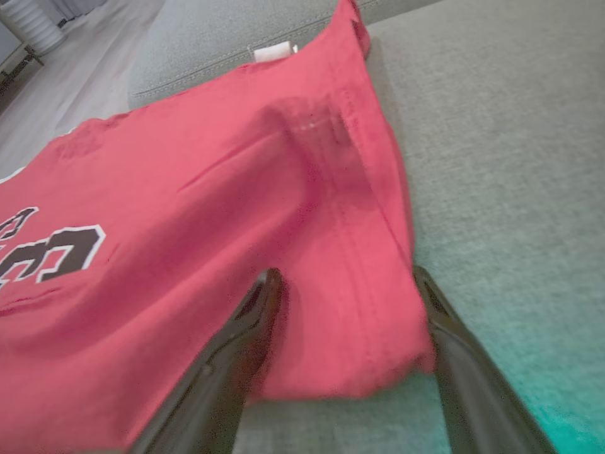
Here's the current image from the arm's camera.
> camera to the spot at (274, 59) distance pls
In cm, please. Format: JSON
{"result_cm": 22.0}
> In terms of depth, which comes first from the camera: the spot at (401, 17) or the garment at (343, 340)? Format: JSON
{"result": "garment at (343, 340)"}
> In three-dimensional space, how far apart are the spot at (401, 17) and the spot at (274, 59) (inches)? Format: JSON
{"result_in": 3.8}
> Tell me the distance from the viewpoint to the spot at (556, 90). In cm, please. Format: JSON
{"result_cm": 11.8}
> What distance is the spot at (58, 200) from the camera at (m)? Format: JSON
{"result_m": 0.203}
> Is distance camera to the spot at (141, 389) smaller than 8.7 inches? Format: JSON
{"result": true}
